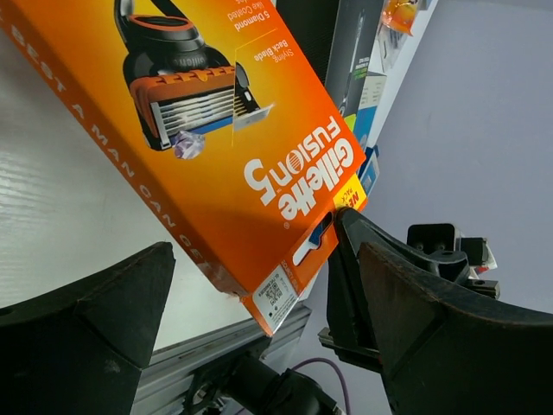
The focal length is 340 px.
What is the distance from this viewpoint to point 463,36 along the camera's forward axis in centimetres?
68.7

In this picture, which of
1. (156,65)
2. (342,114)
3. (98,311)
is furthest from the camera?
(342,114)

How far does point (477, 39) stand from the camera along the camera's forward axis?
676mm

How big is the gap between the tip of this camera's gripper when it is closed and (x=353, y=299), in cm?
6.1

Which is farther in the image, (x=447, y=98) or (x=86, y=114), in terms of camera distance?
(x=447, y=98)

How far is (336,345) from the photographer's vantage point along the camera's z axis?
19.8cm

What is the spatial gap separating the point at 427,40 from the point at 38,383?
2.776 feet

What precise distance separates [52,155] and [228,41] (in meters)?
0.11

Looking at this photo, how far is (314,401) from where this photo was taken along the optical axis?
1.398ft

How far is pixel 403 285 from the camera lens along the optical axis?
9.9 cm

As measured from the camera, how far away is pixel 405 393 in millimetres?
99

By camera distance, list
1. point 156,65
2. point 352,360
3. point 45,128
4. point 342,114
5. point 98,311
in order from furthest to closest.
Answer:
point 342,114 > point 352,360 > point 45,128 > point 156,65 > point 98,311

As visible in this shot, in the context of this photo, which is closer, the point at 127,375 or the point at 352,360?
the point at 127,375

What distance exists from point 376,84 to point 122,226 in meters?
0.37

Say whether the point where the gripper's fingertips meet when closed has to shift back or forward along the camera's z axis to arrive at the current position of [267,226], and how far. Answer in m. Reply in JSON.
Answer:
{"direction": "back", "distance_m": 0.020}

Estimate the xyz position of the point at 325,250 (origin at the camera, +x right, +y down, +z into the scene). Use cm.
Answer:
(2.2, 1.8, 16.3)

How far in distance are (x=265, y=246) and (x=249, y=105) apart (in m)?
0.06

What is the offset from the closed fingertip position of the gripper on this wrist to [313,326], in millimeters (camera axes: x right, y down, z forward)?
(83, 239, 606)

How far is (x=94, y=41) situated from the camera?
10.3 cm

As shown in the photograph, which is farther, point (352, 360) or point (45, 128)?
point (352, 360)

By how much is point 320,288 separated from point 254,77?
2.183 feet

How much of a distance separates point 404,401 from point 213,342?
354mm

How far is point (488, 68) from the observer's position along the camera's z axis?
66.1cm

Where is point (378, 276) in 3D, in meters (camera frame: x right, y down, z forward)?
(0.037, 0.024, 0.125)

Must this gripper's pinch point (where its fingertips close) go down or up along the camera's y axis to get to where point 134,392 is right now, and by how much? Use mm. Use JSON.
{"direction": "down", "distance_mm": 44}

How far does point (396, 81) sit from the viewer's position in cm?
63.8

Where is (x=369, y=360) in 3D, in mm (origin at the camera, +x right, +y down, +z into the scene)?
(50, 81, 186)
